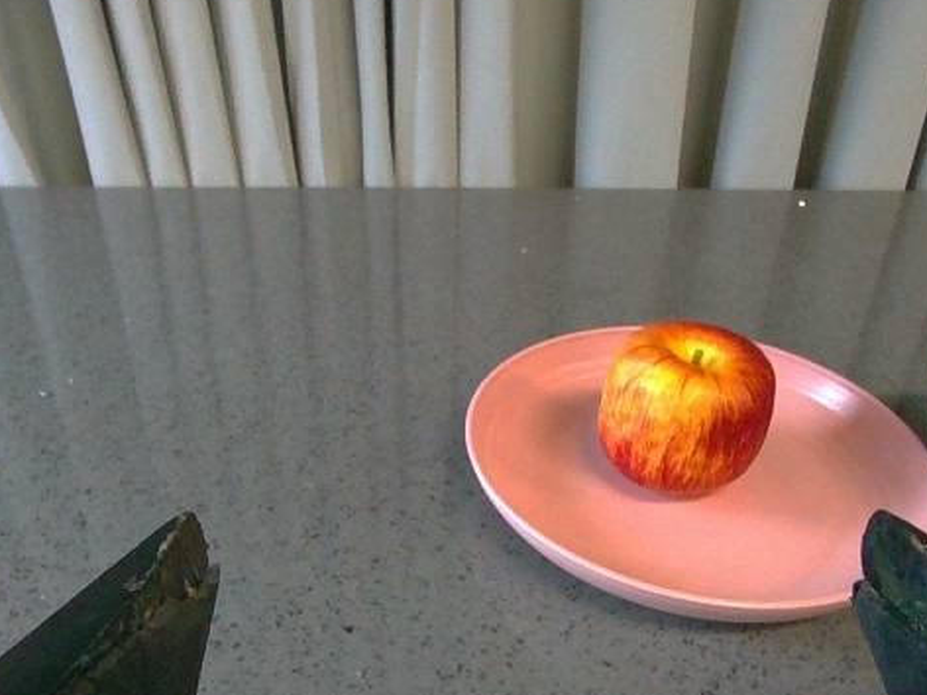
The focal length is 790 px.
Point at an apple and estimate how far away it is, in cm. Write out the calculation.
Pixel: (692, 385)
Opposite edges: (662, 492), (710, 324)
Size in pixels = √((710 − 662)² + (492 − 324)²) = 175 px
Real size ≈ 7.3 cm
Depth = focal length × real size ÷ size in pixels = 790 × 7.3 ÷ 175 = 33.0 cm
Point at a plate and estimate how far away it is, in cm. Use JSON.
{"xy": [761, 548], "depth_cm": 30.9}
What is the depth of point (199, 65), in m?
0.663
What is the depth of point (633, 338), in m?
0.330
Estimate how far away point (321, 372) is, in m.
0.436
